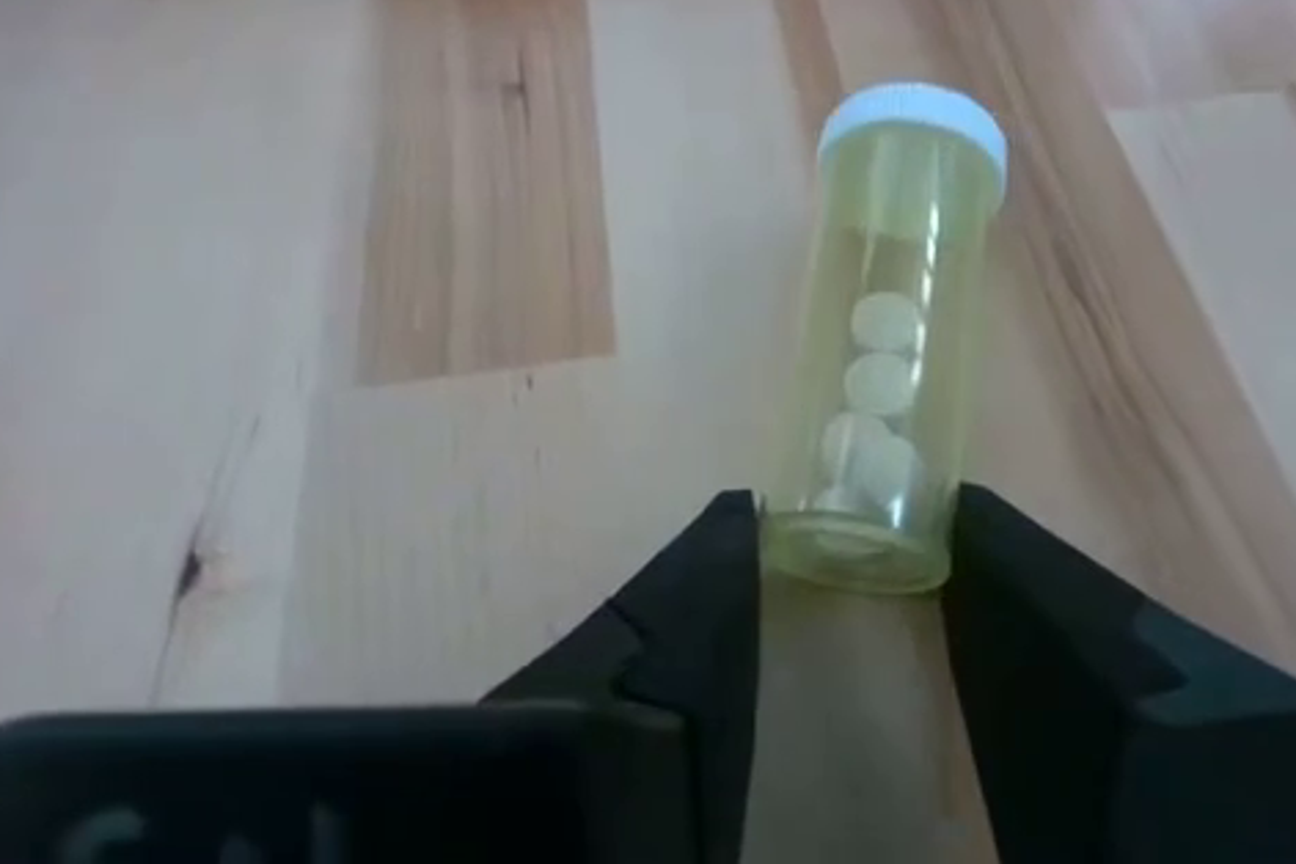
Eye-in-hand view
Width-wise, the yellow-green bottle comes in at 2 centimetres.
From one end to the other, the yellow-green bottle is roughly 6 centimetres.
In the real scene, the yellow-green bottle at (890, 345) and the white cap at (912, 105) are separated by 3 centimetres, point to point.
